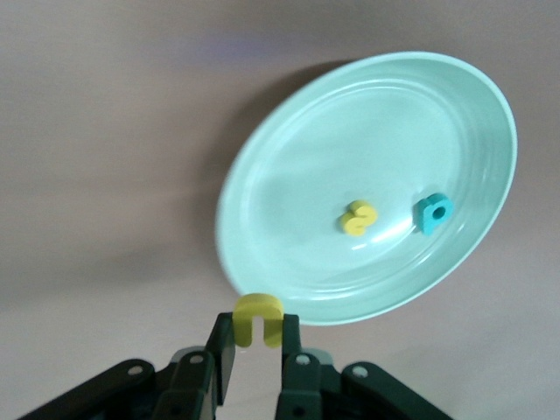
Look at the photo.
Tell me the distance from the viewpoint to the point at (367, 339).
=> Roughly 34.2 centimeters.
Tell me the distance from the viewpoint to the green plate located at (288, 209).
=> Roughly 21.9 centimeters.
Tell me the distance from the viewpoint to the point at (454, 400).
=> Roughly 48.6 centimeters.
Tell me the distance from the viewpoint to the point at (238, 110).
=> Roughly 18.4 centimeters.
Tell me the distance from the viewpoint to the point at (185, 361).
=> Roughly 11.6 centimeters.
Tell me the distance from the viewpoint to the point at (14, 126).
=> Roughly 16.3 centimeters.
